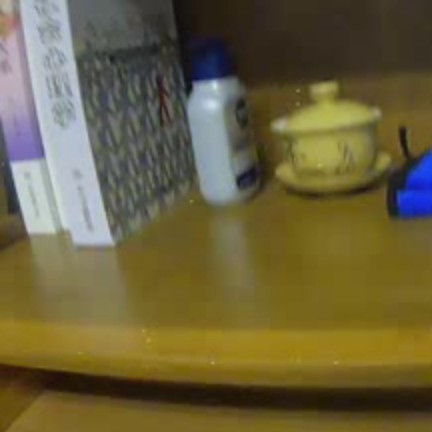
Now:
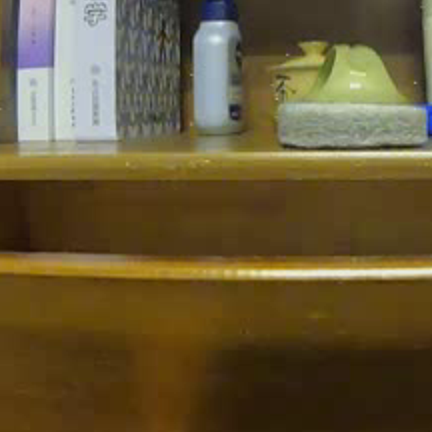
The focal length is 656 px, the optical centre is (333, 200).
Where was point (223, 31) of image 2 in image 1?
[218, 92]
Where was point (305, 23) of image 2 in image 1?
[318, 51]
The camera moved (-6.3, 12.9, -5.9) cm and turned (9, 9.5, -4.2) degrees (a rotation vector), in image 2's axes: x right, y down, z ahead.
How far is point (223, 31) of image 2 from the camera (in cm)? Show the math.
In image 1: (218, 92)
Lens distortion: too large to triangulate
Depth by eye ≈ 49.6 cm
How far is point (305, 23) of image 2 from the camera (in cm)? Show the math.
In image 1: (318, 51)
Lens distortion: too large to triangulate
Depth by eye ≈ 61.6 cm
